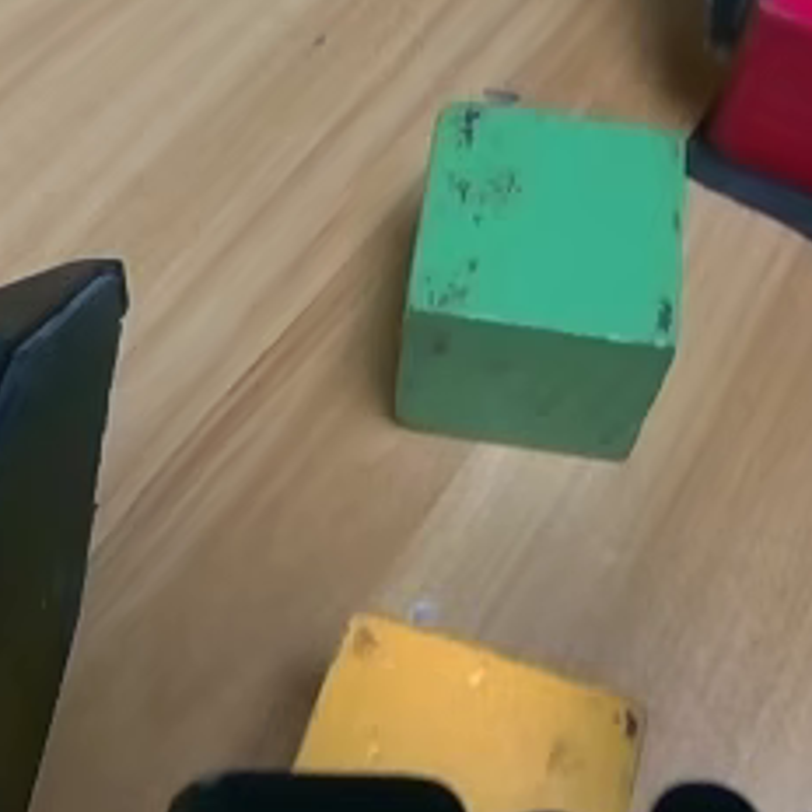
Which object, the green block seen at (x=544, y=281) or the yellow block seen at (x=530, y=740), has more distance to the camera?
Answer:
green block
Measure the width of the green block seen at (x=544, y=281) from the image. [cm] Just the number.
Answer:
3.8
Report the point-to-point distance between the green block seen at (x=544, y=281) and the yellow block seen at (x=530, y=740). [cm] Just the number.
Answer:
6.5
